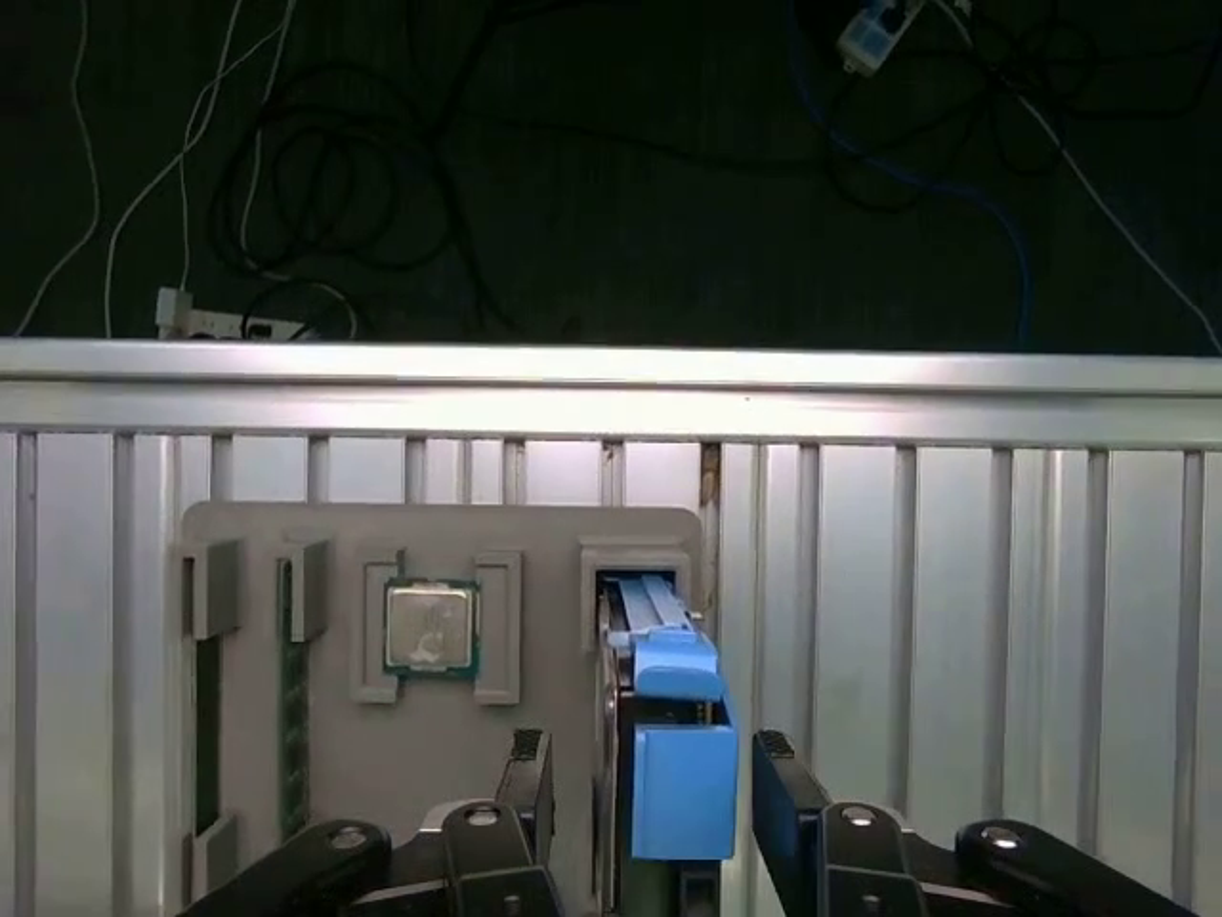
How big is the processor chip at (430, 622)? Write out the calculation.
Physical size ≈ 3.5 cm
Endpoints: (430, 581), (430, 673)
Size in pixels = 673 - 581 = 92 px
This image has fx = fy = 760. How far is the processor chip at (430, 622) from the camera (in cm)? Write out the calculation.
Distance = focal length × physical size / size in pixels = 760 × 3.5 / 92 = 28.9 cm
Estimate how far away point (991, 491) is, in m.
0.308
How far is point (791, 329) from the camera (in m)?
1.135
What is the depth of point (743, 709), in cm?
30.8
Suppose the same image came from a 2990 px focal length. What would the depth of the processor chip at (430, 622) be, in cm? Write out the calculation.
Distance = focal length × physical size / size in pixels = 2990 × 3.5 / 92 = 113.8 cm
